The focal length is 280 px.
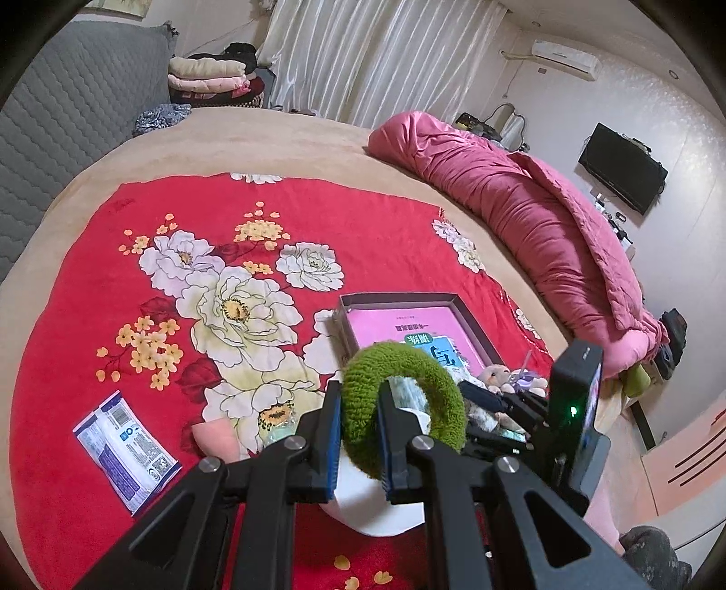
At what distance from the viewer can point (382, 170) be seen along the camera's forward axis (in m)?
0.910

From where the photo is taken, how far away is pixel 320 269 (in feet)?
1.452

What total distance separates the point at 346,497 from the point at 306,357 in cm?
20.0

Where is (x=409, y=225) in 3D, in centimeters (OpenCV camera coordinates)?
(11.6, -21.8, 63.3)

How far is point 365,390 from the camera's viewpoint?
109 mm

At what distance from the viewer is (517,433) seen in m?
0.298

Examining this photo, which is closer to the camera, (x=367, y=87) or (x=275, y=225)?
(x=275, y=225)

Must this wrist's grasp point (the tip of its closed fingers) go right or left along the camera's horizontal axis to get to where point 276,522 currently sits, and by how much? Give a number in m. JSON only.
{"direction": "left", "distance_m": 0.019}

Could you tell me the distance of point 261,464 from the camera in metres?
0.068

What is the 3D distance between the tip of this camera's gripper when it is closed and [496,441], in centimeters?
13.6

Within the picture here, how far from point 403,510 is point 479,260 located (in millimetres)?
639

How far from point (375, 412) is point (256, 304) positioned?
295 mm

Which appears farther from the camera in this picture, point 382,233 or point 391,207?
point 391,207

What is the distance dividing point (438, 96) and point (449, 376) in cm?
332.4

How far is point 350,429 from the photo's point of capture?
0.104 meters

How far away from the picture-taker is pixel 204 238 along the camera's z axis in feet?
1.307

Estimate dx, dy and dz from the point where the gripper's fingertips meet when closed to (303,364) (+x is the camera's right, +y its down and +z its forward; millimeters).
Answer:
(-66, 20, 184)

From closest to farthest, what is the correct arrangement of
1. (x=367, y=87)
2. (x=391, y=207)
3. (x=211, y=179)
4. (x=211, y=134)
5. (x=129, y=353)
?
1. (x=129, y=353)
2. (x=211, y=179)
3. (x=391, y=207)
4. (x=211, y=134)
5. (x=367, y=87)

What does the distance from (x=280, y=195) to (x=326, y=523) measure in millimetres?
567

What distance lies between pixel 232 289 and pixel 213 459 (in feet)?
1.085

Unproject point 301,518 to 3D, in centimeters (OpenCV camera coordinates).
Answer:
(-5.3, 18.4, 20.2)

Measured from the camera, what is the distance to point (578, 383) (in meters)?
0.120

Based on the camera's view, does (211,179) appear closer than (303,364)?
No

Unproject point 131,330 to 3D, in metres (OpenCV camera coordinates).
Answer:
(-0.276, 0.017, 0.251)

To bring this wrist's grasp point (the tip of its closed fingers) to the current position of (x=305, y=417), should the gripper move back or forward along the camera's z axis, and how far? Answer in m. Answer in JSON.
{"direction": "back", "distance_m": 0.036}

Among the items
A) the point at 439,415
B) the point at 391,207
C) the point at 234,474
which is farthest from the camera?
the point at 391,207

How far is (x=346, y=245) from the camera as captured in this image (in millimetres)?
500
